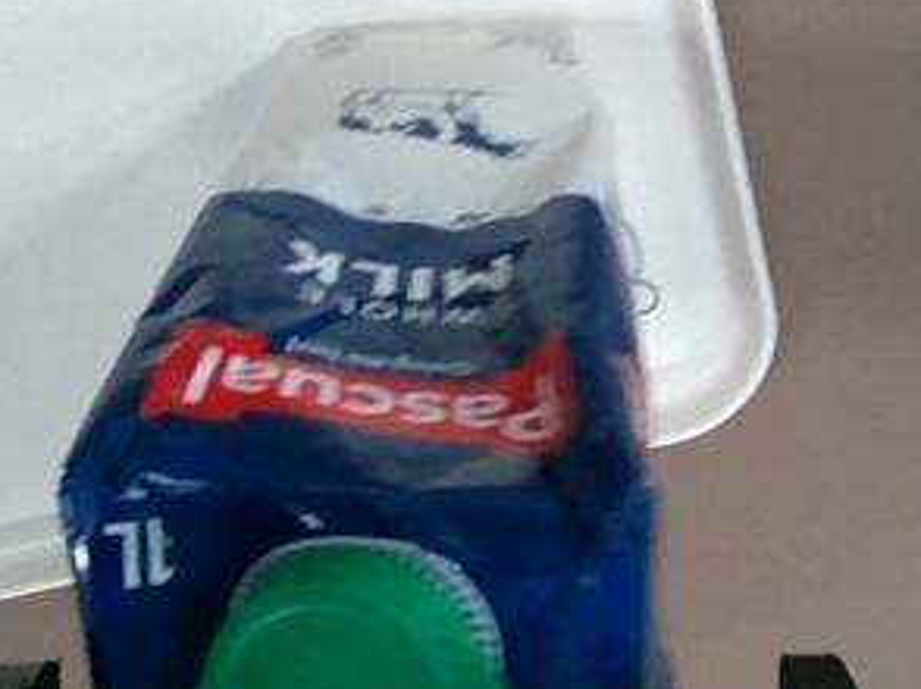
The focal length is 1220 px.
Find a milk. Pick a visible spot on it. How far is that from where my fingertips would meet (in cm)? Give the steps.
Where the fingertips would meet: at (422, 678), depth ~ 16.4 cm
Milk: at (371, 483), depth ~ 13.9 cm
Ahead = object depth - fingertip depth = 13.9 - 16.4 = -2.5 cm
Right of the fingertips ~ -0.4 cm
Down from the fingertips ~ -3.1 cm
Distance = sqrt(ahead**2 + right**2 + down**2) = sqrt((-2.5)**2 + (-0.4)**2 + (-3.1)**2) = 4.0 cm
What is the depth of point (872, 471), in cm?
36.3
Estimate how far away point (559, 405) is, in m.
0.15
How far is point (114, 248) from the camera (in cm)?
32.7
